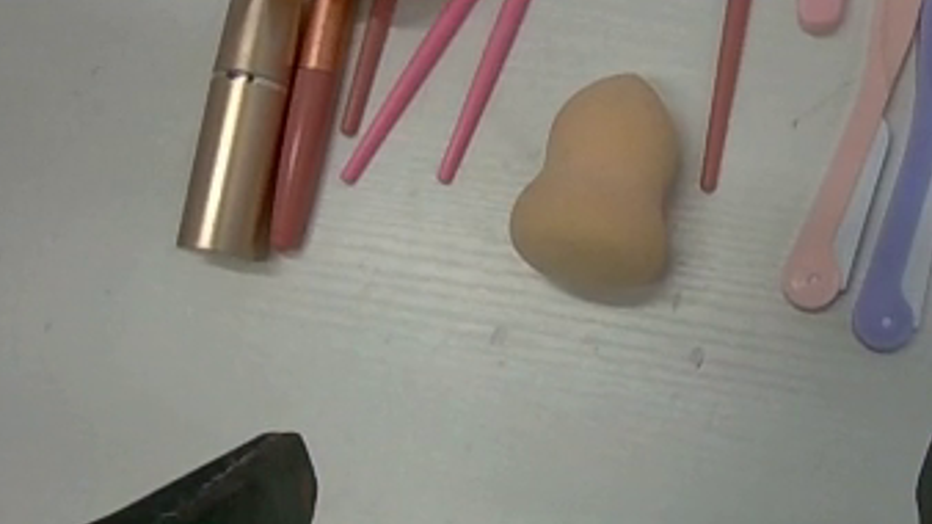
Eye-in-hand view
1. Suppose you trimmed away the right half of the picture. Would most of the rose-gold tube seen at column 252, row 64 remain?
yes
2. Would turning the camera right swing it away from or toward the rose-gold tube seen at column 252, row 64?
away from
